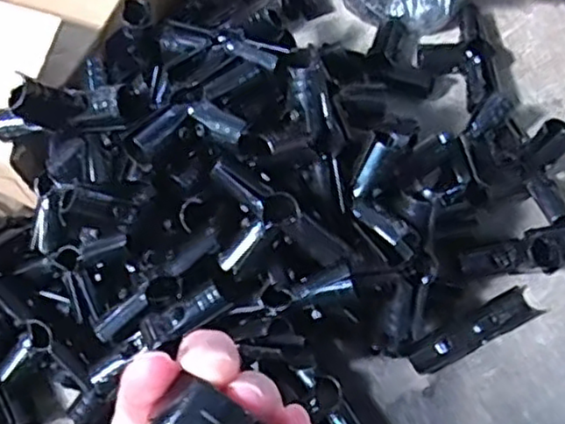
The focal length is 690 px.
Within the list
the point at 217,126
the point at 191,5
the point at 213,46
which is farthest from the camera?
the point at 191,5

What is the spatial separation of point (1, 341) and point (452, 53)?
56.0 cm

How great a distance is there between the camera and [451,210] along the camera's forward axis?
2.220ft

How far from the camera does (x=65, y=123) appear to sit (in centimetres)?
58.1

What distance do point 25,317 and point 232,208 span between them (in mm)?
209

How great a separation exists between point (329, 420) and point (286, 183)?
8.39 inches

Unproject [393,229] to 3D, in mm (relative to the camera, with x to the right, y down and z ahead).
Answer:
(93, 15, 577)

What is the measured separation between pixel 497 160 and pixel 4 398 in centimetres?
51.3

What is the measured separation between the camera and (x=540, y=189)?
2.296 feet

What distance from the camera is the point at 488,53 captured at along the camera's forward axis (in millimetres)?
767

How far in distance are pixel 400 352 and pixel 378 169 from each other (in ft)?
0.571

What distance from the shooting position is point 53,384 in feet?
2.141

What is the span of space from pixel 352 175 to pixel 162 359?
1.466ft

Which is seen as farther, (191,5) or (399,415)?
(191,5)

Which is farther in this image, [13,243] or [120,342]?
[13,243]

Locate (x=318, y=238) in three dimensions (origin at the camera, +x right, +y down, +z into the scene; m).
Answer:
(0.030, 0.022, 0.571)

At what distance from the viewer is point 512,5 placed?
2.775 ft

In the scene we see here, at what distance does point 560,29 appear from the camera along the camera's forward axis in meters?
0.820

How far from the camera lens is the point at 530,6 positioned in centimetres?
84.0

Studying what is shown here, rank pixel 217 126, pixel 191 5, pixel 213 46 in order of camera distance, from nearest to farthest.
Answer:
pixel 217 126 → pixel 213 46 → pixel 191 5

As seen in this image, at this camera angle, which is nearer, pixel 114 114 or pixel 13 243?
pixel 114 114

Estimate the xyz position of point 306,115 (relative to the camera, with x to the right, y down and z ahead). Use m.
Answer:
(0.020, -0.083, 0.594)

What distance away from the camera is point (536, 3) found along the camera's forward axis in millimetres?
841
